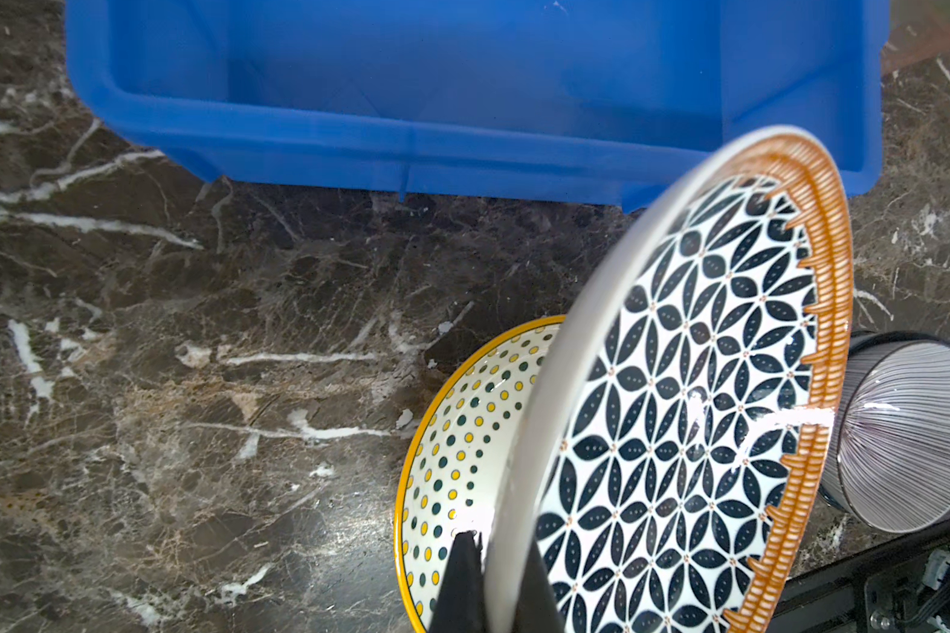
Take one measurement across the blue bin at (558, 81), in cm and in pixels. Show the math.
True size ≈ 35.9 cm
Edges: (74, 86), (880, 86)
Size in pixels = 880 − 74 = 806 px
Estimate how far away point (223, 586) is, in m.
0.228
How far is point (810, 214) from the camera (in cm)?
14.4
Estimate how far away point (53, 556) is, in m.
0.207
